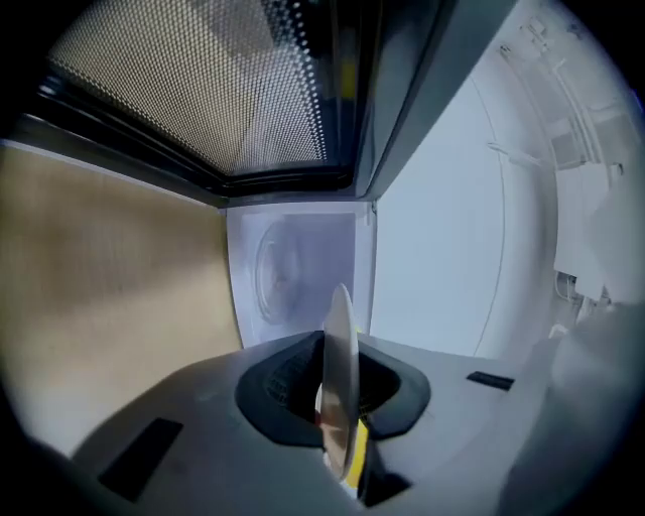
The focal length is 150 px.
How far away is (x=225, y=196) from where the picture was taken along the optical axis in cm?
15.0

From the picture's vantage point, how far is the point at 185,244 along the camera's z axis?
0.498 feet

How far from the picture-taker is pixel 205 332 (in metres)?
0.174

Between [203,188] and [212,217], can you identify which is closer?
[203,188]

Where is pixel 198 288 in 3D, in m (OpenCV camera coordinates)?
(-0.174, 0.044, 0.172)

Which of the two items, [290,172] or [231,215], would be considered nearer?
[290,172]

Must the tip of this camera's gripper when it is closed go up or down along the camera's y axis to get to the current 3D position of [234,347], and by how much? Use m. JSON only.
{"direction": "down", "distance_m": 0.113}

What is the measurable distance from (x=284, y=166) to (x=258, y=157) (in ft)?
0.084

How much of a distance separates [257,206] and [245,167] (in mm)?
72

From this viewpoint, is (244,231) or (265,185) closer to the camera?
(265,185)

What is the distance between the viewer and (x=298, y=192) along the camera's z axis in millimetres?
149

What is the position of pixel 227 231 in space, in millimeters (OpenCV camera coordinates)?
(-150, -39, 211)

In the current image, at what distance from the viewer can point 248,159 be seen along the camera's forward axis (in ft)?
0.370

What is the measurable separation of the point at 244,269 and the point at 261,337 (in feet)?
0.446

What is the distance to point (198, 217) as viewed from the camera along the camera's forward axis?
0.547 ft

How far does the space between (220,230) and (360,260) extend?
0.215 metres

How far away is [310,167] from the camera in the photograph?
131 millimetres

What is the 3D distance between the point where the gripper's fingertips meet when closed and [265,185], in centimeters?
15.0

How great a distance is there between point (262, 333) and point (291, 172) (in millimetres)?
274

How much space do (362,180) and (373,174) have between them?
0.043 feet

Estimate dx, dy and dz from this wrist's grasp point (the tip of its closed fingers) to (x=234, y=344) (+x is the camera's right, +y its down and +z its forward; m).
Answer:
(-0.172, 0.107, 0.121)

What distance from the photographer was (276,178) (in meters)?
0.141

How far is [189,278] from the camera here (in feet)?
0.521

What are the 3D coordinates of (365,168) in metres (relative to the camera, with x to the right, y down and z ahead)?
(0.032, -0.068, 0.106)
